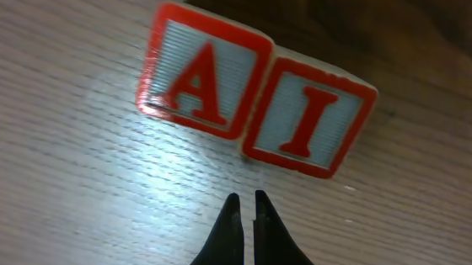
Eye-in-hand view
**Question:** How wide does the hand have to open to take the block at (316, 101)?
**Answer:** 1.1 inches.

